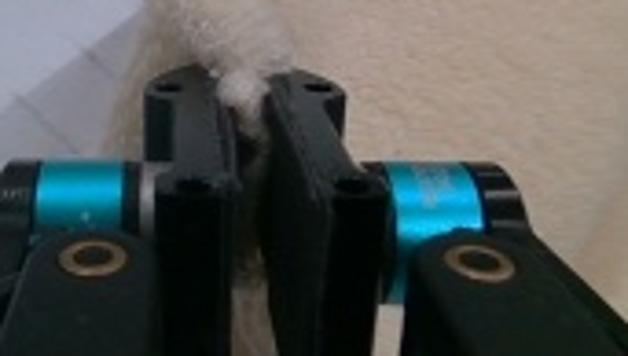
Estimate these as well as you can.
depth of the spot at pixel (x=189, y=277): 0.082 m.
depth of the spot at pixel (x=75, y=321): 0.062 m.
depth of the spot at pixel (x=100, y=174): 0.083 m.
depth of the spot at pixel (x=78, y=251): 0.070 m.
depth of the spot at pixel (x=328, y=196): 0.081 m.
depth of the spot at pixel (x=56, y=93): 0.158 m.
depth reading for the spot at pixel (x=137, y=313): 0.063 m.
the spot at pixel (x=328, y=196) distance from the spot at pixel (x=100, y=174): 0.024 m.
